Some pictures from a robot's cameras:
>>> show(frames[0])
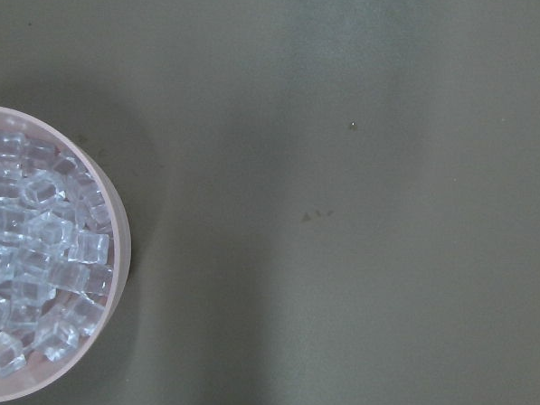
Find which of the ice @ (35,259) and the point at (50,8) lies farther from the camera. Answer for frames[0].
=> point at (50,8)
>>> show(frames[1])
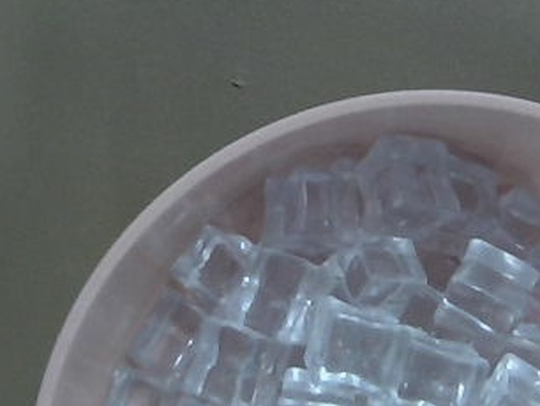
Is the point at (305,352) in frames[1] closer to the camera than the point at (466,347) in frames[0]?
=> Yep.
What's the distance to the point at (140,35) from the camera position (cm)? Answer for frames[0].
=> 37.1
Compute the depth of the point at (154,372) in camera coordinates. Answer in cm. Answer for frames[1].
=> 24.2
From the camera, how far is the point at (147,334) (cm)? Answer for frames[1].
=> 24.6
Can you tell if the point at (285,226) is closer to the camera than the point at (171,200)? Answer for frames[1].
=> Nope.
